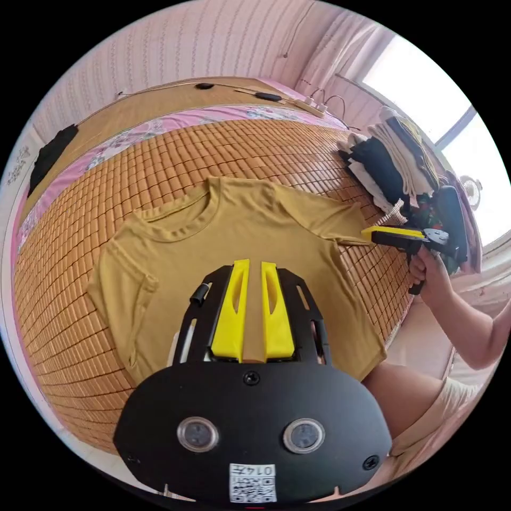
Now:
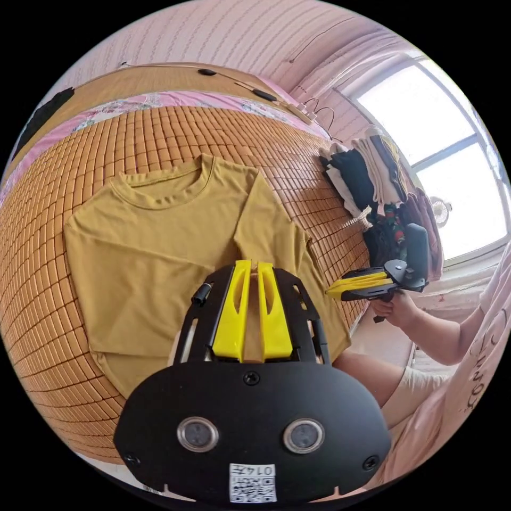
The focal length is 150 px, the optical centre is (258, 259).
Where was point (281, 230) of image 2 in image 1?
[305, 243]
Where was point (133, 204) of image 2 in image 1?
[152, 239]
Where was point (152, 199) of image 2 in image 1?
[168, 232]
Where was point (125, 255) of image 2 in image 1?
[150, 288]
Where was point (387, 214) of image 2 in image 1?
[421, 206]
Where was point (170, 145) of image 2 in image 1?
[179, 172]
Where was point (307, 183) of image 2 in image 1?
[329, 184]
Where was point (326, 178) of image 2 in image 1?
[350, 174]
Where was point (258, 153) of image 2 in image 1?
[271, 161]
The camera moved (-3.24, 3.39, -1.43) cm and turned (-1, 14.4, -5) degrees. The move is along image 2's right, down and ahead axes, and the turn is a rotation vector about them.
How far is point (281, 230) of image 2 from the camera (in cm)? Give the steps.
Same point in image 1: (305, 243)
Lens distortion: small
With the camera's turn undone = (305, 243) rotated by (1, -14.4, 5) degrees = (267, 244)
Disparity in x = 267 - 281 = -14 px
Pixels from centre = 267 - 258 = 9 px
Depth = (focal length * move right - pixels from centre * move ahead) / disparity = (150 * (-3.24) - 9 * (-1.43)) / (-14) = (-486 - (-12.87)) / (-14) = -473.13 / (-14) = 33.8 cm
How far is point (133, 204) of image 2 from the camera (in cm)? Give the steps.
Same point in image 1: (152, 239)
Lens distortion: too large to triangulate
Depth by eye: about 19.7 cm
